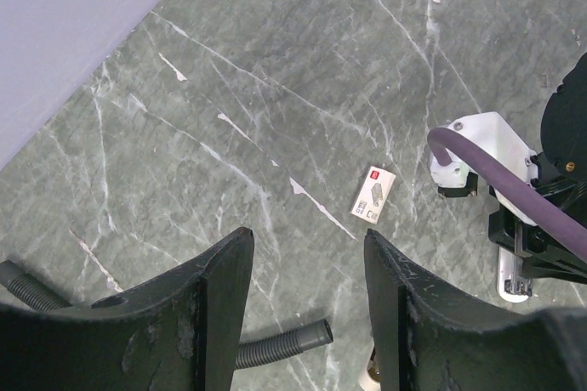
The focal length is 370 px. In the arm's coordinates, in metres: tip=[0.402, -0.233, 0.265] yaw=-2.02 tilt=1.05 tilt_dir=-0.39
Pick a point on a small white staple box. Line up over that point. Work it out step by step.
Small white staple box: at (369, 202)
Going straight down, the gripper lands at: (341, 244)
Error right in the picture ≈ 0.030 m
Error up in the picture ≈ 0.041 m
Picture right, in the arm's axes = (cos(yaw), sin(yaw)) = (cos(-2.02), sin(-2.02)) = (-0.434, -0.901)
Picture up, in the arm's axes = (-sin(yaw), cos(yaw)) = (0.901, -0.434)
Move = error right * picture right + error up * picture up = 0.030 * (-0.434, -0.901) + 0.041 * (0.901, -0.434) = (0.024, -0.045) m
Goal = tip + move = (0.402, -0.233) + (0.024, -0.045) = (0.426, -0.278) m
Length of the move = sqrt(0.024^2 + (-0.045)^2) = 0.051 m
Lined up before the move (within 0.02 m)? 0.051 >= 0.02, so no
